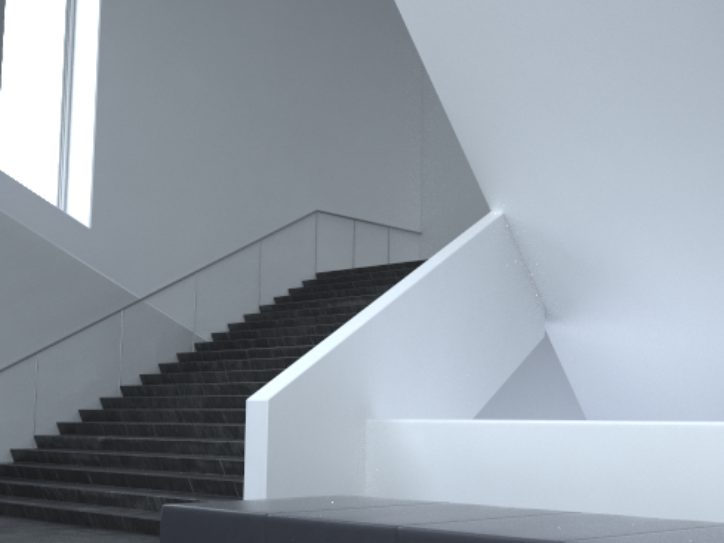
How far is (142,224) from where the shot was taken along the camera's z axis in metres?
19.8

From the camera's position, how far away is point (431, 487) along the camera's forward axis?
40.3 feet

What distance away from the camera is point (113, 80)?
19418 millimetres

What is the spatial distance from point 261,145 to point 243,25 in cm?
199

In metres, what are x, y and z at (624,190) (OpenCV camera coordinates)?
(2.90, -0.90, 14.35)

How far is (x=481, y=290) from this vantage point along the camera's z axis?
1599 cm

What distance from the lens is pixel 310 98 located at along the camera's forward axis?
76.2 feet

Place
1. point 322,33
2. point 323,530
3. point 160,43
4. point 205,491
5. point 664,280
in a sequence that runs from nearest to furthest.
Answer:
1. point 323,530
2. point 205,491
3. point 664,280
4. point 160,43
5. point 322,33

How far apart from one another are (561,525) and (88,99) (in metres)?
13.9

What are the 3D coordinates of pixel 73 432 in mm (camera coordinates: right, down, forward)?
(-3804, 2138, 18010)

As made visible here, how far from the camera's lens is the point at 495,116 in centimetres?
1501

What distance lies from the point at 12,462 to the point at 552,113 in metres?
8.49

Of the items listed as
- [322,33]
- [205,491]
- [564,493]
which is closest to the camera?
[564,493]

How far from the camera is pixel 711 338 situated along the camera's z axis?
1561cm

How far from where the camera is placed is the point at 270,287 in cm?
2210

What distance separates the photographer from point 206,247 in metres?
20.9

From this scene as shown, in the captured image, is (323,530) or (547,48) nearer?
(323,530)

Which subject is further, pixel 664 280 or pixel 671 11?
pixel 664 280

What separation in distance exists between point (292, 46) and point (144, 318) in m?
5.92

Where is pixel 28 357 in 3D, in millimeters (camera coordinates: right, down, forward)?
(-4364, 1126, 17926)

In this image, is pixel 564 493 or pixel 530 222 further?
pixel 530 222

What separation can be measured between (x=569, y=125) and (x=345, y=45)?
10.7 meters

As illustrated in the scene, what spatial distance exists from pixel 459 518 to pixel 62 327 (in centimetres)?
1206
